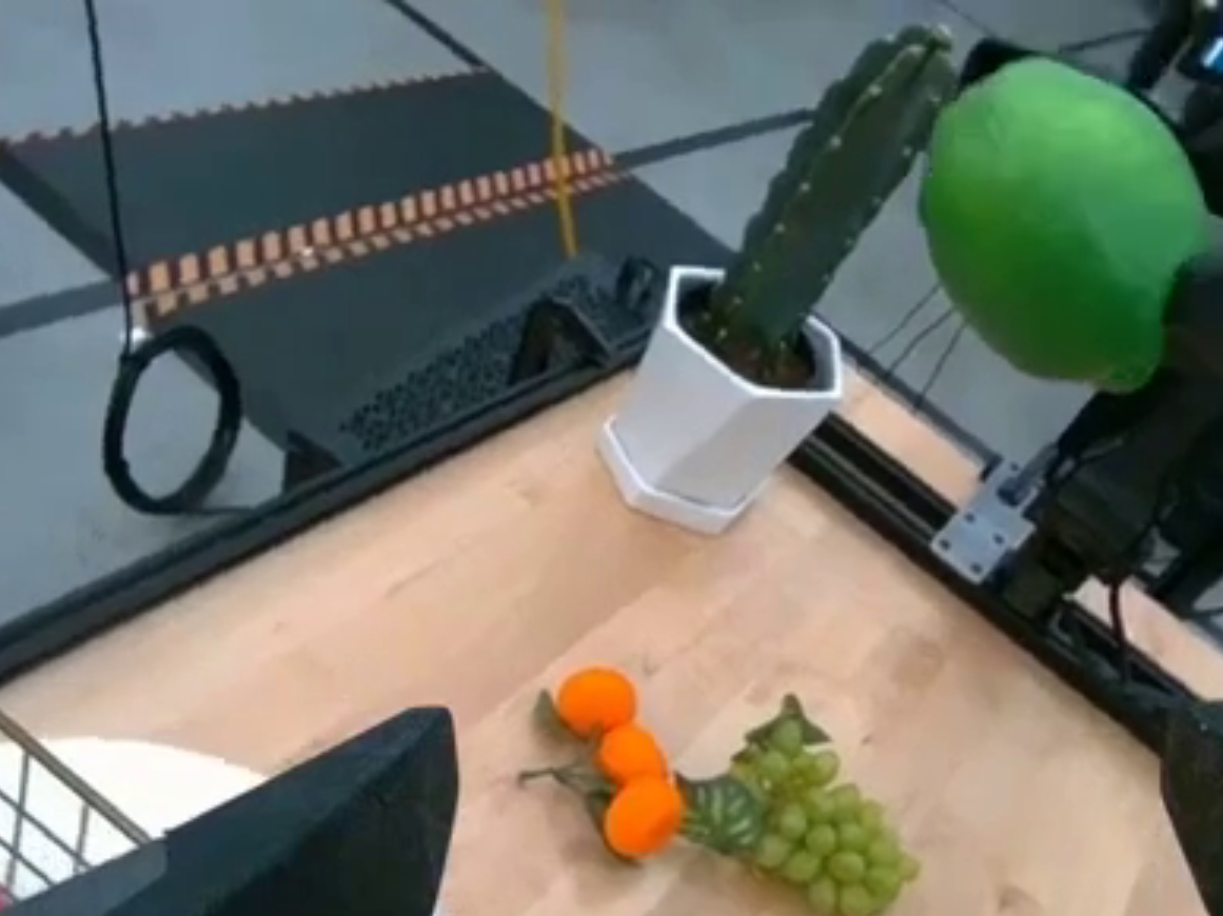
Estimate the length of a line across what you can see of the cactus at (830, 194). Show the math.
Actual size ≈ 5.9 cm
Edges: (783, 165), (869, 218)
Apparent size = √((869 − 783)² + (218 − 165)²) = 101 px
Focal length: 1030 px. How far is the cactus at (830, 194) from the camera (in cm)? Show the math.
Distance from the camera = focal length × actual size / apparent size = 1030 × 5.9 / 101 = 60.2 cm
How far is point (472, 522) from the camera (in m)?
0.672
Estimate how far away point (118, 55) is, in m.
2.351
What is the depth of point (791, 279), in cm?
63.2
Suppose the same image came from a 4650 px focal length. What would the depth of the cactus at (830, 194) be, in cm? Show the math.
Distance from the camera = focal length × actual size / apparent size = 4650 × 5.9 / 101 = 271.6 cm
